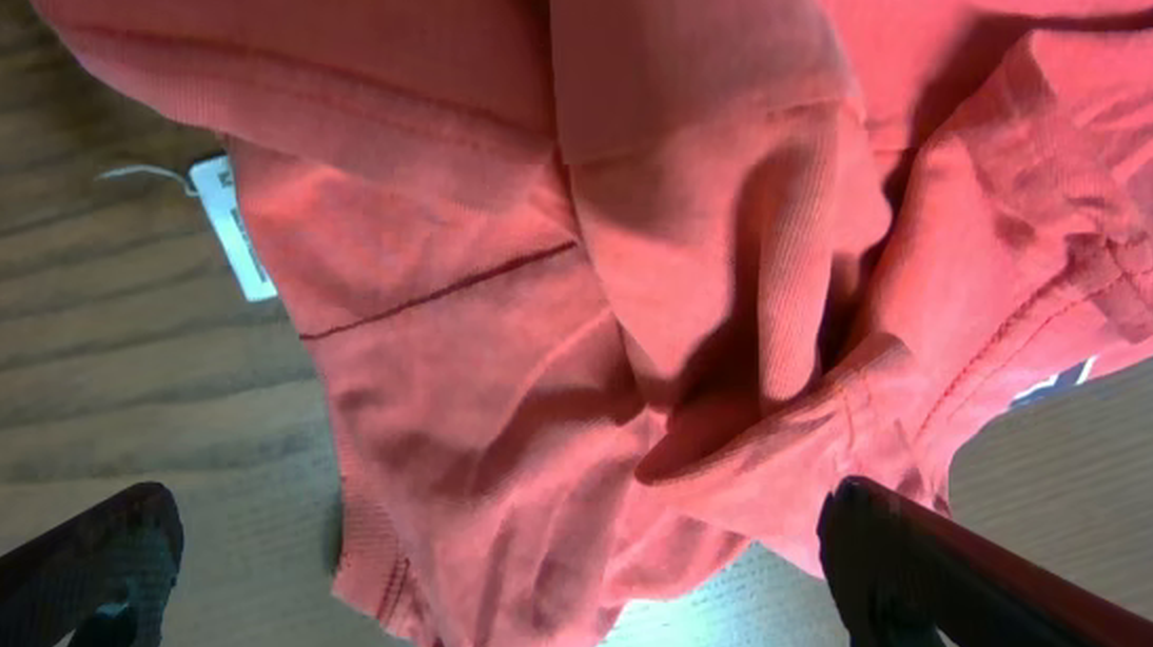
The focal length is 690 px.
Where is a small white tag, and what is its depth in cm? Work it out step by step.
Location: (213, 180)
Edge pixels: (205, 160), (257, 300)
Span in pixels = sqrt((257 - 205)^2 + (300 - 160)^2) = 149 px
True span ≈ 3.2 cm
Depth = focal length * true span / span in pixels = 690 * 3.2 / 149 = 14.8 cm
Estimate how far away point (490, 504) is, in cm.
15.0
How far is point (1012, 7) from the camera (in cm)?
14.5
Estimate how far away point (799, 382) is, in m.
0.14
